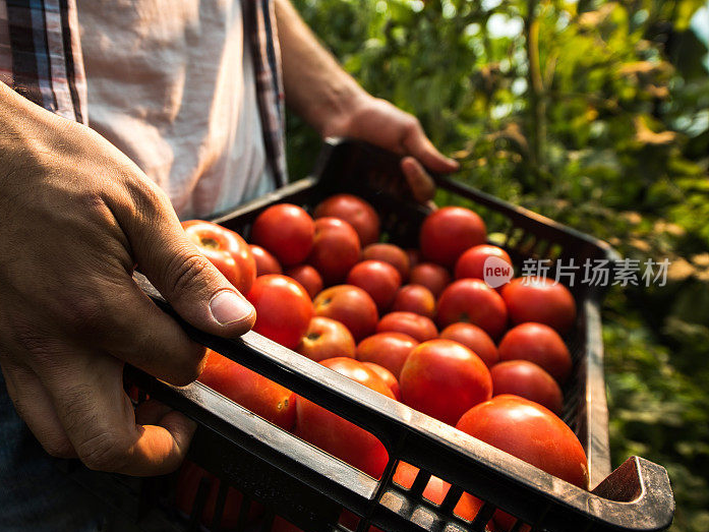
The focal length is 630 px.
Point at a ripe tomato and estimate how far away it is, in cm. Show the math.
Position in the image: (526, 442)
Opposite edges: (470, 409), (587, 481)
Apparent size = sqrt((587 - 470)^2 + (481 - 409)^2) = 137 px
Actual size: about 6.8 cm
Distance = focal length * actual size / apparent size = 630 * 6.8 / 137 = 31.3 cm
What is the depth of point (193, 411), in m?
0.296
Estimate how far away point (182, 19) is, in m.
0.414
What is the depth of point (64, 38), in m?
0.333
